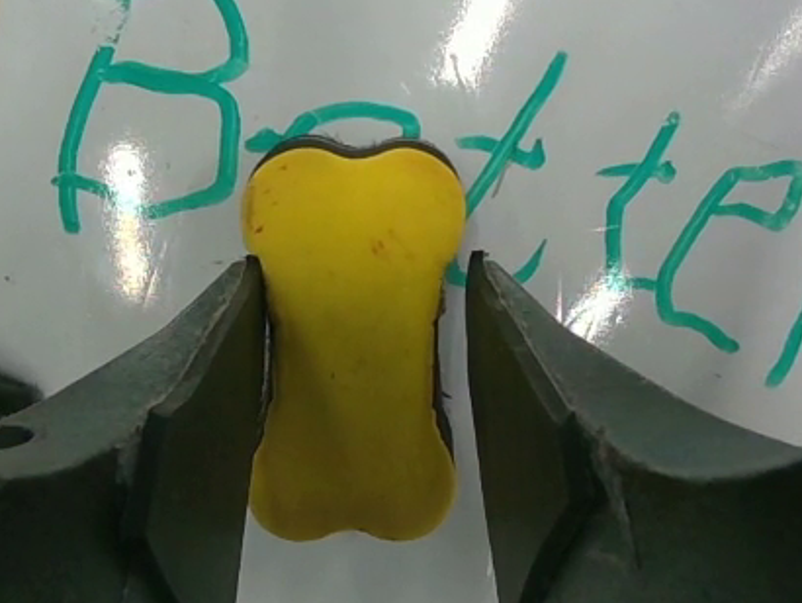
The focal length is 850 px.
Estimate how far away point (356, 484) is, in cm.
14.9
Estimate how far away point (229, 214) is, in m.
0.16
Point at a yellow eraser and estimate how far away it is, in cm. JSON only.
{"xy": [353, 210], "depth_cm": 14.5}
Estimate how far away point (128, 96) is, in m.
0.16
